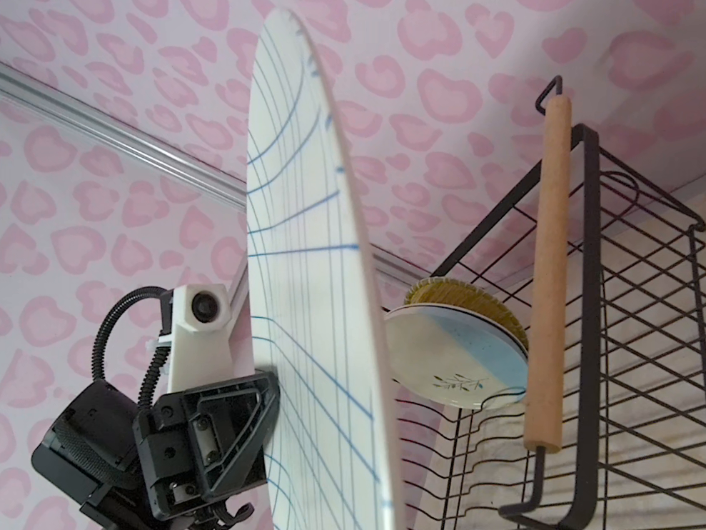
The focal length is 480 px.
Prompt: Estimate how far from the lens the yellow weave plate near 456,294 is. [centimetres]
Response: 56.5 centimetres

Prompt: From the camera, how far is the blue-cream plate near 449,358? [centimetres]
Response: 58.8 centimetres

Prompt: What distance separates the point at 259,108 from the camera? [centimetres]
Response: 20.5 centimetres

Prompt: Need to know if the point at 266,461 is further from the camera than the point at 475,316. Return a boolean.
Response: false

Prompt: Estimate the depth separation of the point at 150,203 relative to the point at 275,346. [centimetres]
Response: 60.8 centimetres

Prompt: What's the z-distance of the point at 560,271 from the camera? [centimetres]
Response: 26.9 centimetres

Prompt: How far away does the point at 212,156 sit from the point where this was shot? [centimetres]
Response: 83.1 centimetres

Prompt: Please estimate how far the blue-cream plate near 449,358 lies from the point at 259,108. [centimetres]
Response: 44.9 centimetres

